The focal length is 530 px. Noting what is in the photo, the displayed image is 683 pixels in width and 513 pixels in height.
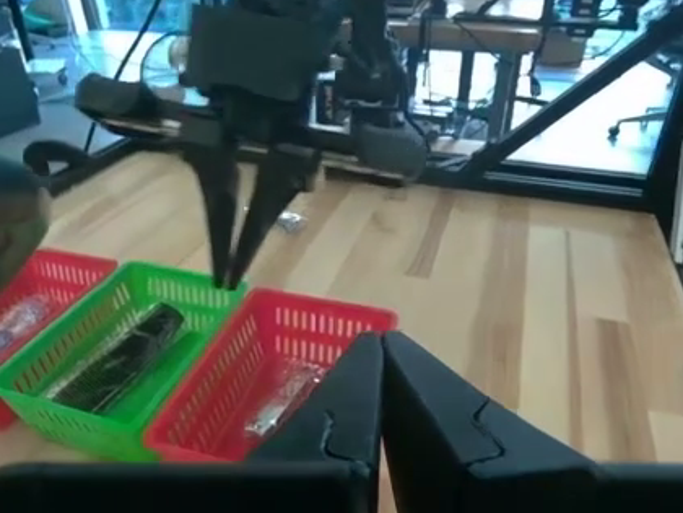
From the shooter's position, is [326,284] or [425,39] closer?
[326,284]

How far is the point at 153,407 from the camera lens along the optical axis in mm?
305

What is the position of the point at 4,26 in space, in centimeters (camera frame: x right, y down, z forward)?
(-238.9, -162.3, 369.6)

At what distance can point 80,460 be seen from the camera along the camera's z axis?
33.5 centimetres

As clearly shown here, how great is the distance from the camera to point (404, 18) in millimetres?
1790

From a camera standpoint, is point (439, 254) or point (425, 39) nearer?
point (439, 254)

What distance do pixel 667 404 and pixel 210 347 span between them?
0.323m

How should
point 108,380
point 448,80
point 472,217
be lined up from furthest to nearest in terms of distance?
point 448,80
point 472,217
point 108,380

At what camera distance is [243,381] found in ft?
1.242

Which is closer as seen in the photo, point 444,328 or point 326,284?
point 444,328

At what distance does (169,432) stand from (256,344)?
0.110 meters

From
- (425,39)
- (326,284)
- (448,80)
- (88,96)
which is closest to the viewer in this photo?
(88,96)

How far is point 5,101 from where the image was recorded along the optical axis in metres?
3.370

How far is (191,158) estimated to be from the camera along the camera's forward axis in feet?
0.885

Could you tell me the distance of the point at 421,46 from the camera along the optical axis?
5.747 ft

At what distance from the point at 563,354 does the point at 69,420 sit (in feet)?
1.173

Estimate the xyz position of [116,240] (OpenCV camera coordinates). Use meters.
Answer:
(-0.248, -0.018, 0.578)

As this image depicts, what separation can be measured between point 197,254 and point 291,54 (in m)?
0.365

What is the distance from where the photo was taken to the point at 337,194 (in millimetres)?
673

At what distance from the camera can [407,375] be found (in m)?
0.083

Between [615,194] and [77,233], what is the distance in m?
0.631

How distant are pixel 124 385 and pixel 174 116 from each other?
205 millimetres

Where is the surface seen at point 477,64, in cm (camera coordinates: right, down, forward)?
(78.0, -110.2, 303.6)
